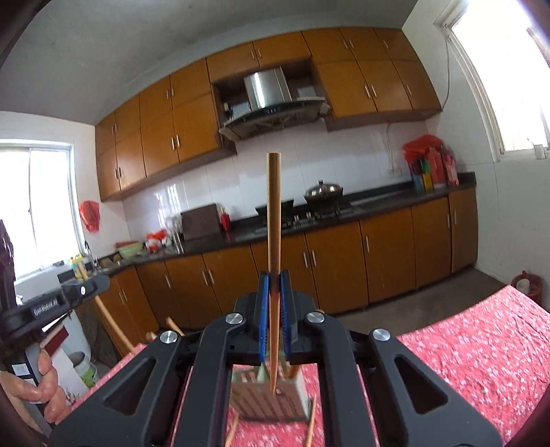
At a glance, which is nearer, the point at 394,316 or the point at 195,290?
the point at 394,316

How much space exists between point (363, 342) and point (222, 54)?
2217mm

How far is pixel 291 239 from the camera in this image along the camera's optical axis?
57.14 inches

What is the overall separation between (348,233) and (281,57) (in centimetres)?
158.0

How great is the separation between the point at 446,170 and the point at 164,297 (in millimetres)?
2776

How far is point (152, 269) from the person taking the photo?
5.375 feet

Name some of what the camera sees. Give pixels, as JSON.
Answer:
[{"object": "red flowered tablecloth", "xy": [481, 351]}]

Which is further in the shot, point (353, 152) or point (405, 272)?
point (353, 152)

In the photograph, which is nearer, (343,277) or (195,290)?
(343,277)

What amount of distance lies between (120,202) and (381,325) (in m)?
3.102

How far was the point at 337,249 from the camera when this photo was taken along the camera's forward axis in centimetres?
142.4

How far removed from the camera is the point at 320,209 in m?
1.660

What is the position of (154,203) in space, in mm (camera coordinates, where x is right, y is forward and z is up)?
(-1414, 2201, 241)

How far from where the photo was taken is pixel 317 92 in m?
1.694

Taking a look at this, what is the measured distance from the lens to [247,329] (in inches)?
2.99

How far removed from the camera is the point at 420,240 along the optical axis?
1338 millimetres

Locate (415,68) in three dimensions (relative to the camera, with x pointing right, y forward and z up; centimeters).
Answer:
(135.6, 128.0, 149.7)

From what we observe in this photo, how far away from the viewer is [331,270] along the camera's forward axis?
4.762ft
